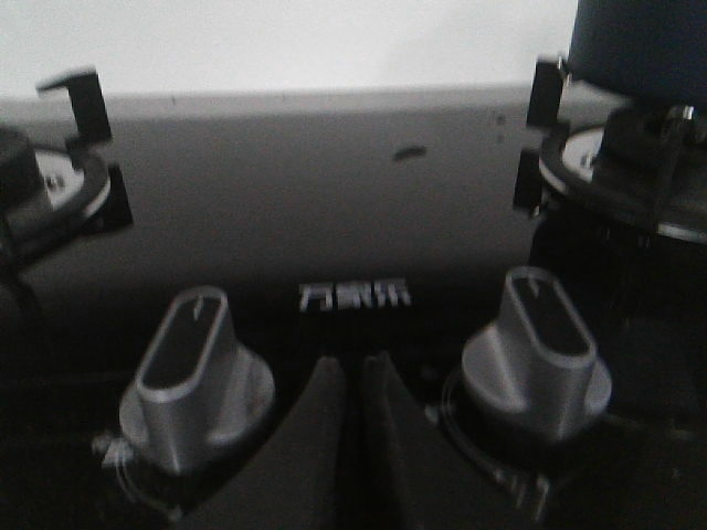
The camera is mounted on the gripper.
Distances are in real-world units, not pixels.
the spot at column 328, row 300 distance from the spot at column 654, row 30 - 0.190 meters
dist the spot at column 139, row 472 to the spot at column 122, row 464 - 0.007 meters
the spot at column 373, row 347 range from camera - 0.200 meters
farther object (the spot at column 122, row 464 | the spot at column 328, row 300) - the spot at column 328, row 300
